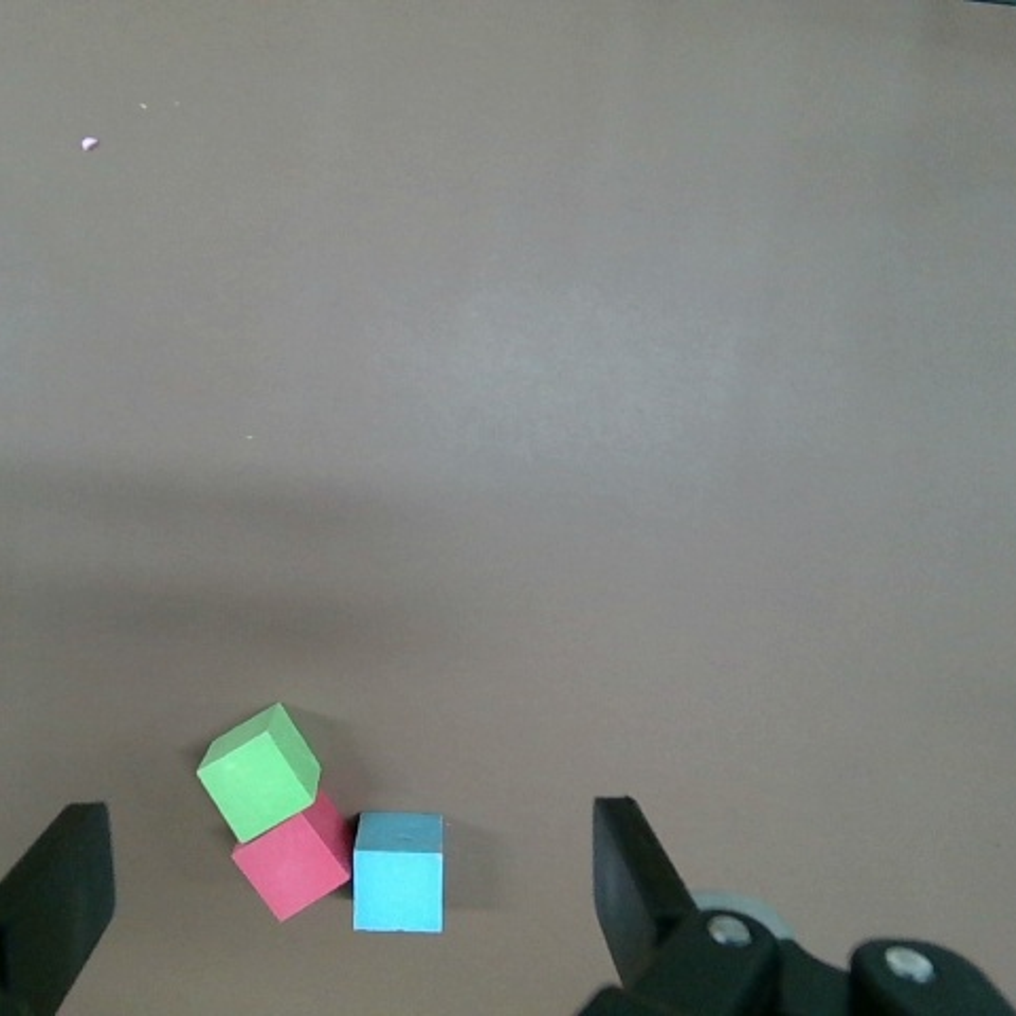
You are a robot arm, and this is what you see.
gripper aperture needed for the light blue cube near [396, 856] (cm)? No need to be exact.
About 6 centimeters.

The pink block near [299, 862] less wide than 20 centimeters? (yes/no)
Yes.

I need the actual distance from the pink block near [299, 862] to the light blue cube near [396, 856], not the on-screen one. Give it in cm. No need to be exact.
About 7 centimeters.

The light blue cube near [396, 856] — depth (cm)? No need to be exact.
About 56 centimeters.

